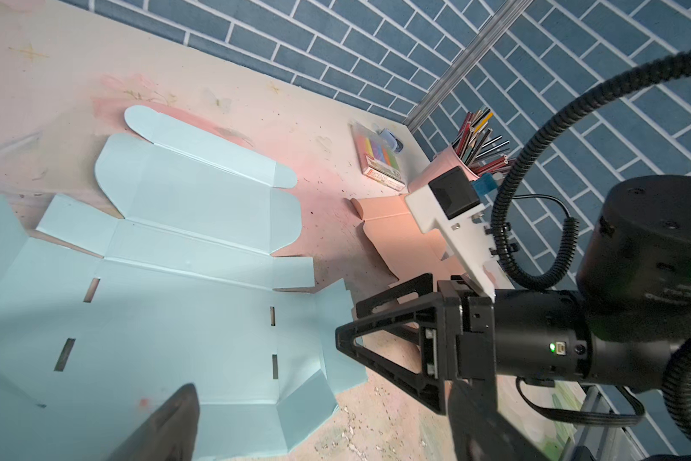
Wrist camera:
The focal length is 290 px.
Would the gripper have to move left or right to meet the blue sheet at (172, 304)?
left

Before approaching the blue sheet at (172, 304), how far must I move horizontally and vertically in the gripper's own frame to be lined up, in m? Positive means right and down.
(-0.125, 0.076)

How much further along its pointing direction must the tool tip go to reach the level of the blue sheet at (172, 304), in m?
0.132

